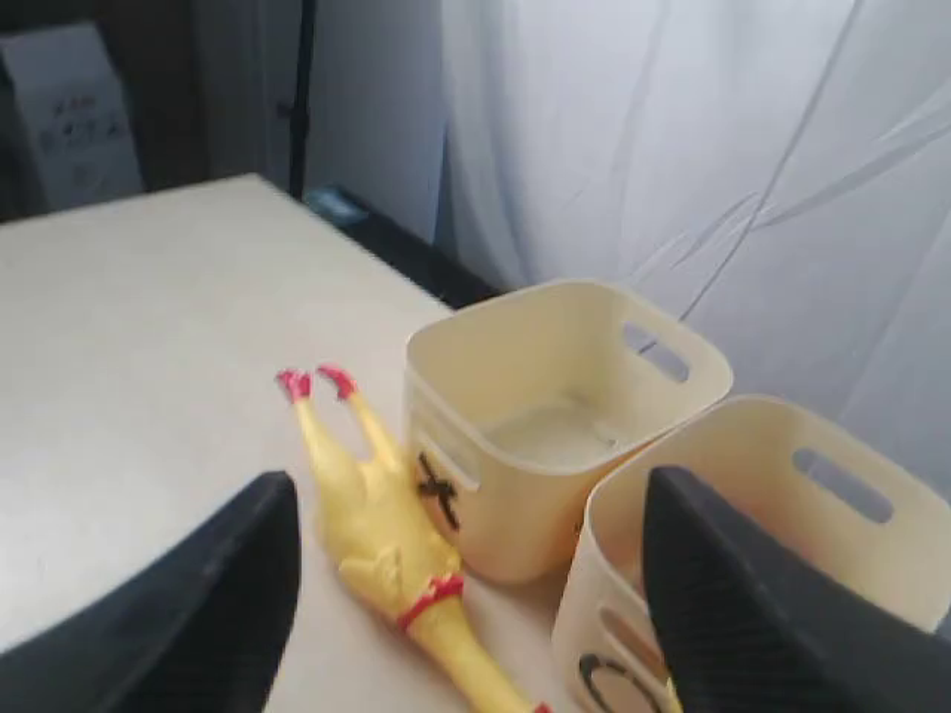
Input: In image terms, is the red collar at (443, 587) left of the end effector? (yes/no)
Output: Yes
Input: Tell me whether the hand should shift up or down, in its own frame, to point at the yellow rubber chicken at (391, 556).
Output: Down
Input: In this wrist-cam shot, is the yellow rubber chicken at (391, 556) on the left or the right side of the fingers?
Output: Left
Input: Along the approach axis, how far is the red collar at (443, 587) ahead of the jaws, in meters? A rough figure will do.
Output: ~0.29 m
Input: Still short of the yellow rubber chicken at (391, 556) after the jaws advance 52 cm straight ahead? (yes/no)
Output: No
